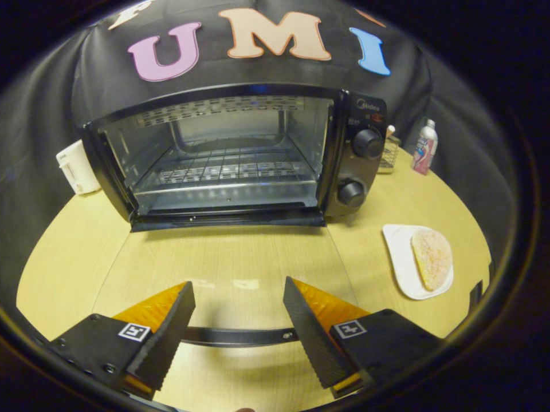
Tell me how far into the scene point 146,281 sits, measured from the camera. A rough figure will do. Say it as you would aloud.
Seventeen centimetres.
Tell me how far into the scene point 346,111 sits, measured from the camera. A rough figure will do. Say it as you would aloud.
Fifteen centimetres.
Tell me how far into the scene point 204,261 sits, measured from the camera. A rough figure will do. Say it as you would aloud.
Twenty centimetres.
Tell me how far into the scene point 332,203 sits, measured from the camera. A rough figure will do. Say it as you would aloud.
Twenty-four centimetres.
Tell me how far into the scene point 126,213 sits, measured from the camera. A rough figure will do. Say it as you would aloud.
Twenty centimetres.
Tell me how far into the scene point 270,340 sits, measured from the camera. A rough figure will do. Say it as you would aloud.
Thirteen centimetres.
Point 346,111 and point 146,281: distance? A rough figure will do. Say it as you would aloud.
Thirty centimetres.
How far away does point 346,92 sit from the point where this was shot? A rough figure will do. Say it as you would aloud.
Fourteen centimetres.
